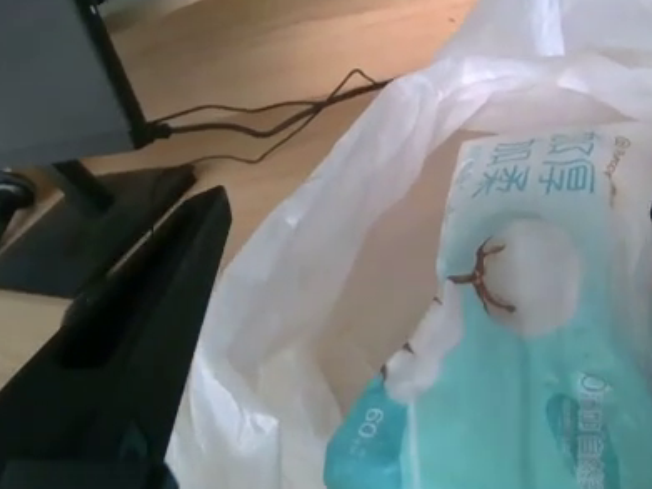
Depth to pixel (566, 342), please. It's 173mm away.
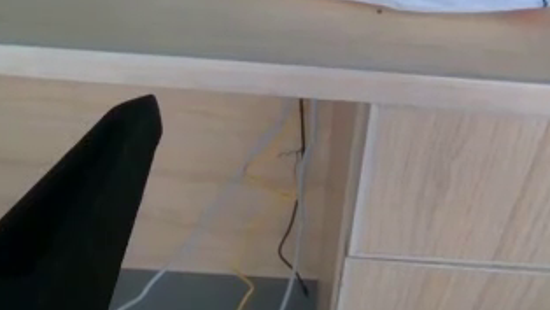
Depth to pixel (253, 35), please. It's 286mm away.
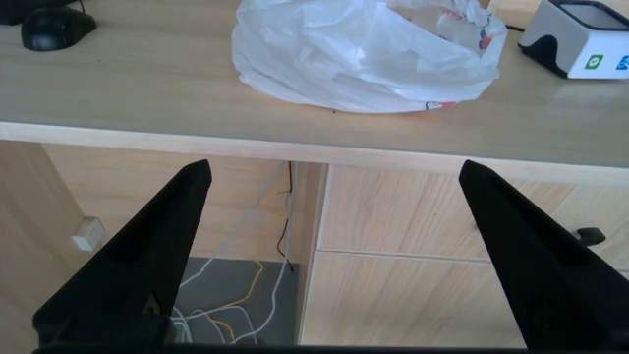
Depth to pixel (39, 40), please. It's 361mm away.
